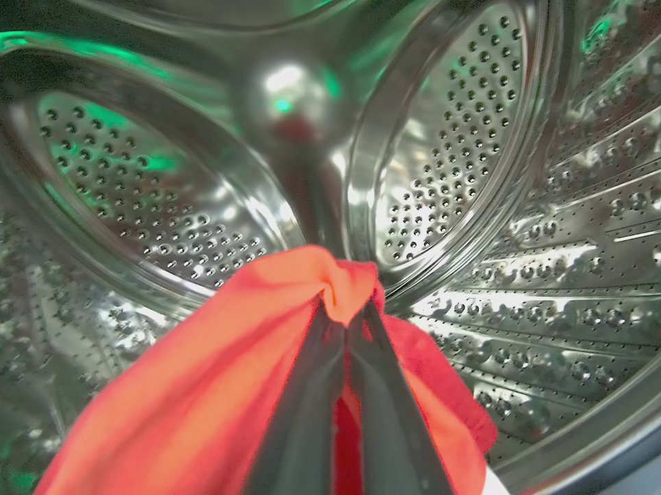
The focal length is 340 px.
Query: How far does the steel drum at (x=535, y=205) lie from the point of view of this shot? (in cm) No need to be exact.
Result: roughly 33 cm
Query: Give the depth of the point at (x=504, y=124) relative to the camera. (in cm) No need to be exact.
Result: roughly 34 cm
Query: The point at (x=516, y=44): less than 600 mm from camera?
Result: yep
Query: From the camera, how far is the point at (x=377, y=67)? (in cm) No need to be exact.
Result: roughly 28 cm
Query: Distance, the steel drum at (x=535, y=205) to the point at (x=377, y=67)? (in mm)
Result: roughly 208 mm
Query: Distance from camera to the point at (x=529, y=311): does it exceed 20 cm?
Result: yep
